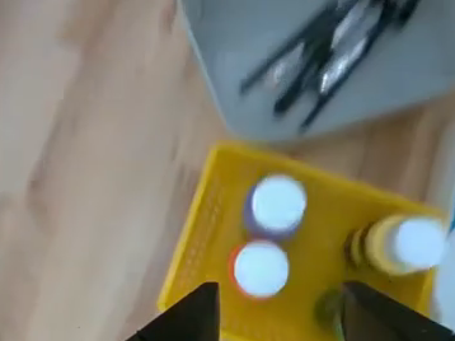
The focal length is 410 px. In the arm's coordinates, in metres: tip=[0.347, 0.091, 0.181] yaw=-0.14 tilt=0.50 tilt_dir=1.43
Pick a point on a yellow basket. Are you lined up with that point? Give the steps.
Yellow basket: at (270, 326)
Going straight down, the gripper lands at: (270, 297)
Error right in the image ≈ 0.004 m
Error up in the image ≈ -0.022 m
Image right, in the arm's axes = (cos(yaw), sin(yaw)) = (cos(-0.14), sin(-0.14)) = (0.990, -0.140)
Image up, in the arm's axes = (-sin(yaw), cos(yaw)) = (0.140, 0.990)
Move = error right * image right + error up * image up = 0.004 * (0.990, -0.140) + (-0.022) * (0.140, 0.990) = (0.001, -0.022) m
New position = tip + move = (0.347, 0.091) + (0.001, -0.022) = (0.348, 0.069) m
Length of the move = sqrt(0.001^2 + (-0.022)^2) = 0.022 m
Lined up (within 0.02 m)? 0.022 >= 0.02, so no
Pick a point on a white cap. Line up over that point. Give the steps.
White cap: at (262, 262)
Going straight down, the gripper lands at: (270, 297)
Error right in the image ≈ -0.004 m
Error up in the image ≈ 0.017 m
Image right, in the arm's axes = (cos(yaw), sin(yaw)) = (cos(-0.14), sin(-0.14)) = (0.990, -0.140)
Image up, in the arm's axes = (-sin(yaw), cos(yaw)) = (0.140, 0.990)
Move = error right * image right + error up * image up = -0.004 * (0.990, -0.140) + 0.017 * (0.140, 0.990) = (-0.002, 0.017) m
New position = tip + move = (0.347, 0.091) + (-0.002, 0.017) = (0.345, 0.108) m
Length of the move = sqrt((-0.002)^2 + 0.017^2) = 0.017 m
Already lined up (within 0.02 m)? 0.017 < 0.02, so yes
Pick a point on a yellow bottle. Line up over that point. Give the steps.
Yellow bottle: at (400, 243)
Going straight down, the gripper lands at: (270, 297)
Error right in the image ≈ 0.065 m
Error up in the image ≈ 0.026 m
Image right, in the arm's axes = (cos(yaw), sin(yaw)) = (cos(-0.14), sin(-0.14)) = (0.990, -0.140)
Image up, in the arm's axes = (-sin(yaw), cos(yaw)) = (0.140, 0.990)
Move = error right * image right + error up * image up = 0.065 * (0.990, -0.140) + 0.026 * (0.140, 0.990) = (0.068, 0.017) m
New position = tip + move = (0.347, 0.091) + (0.068, 0.017) = (0.415, 0.108) m
Length of the move = sqrt(0.068^2 + 0.017^2) = 0.070 m
Already lined up (within 0.02 m)? 0.070 >= 0.02, so no
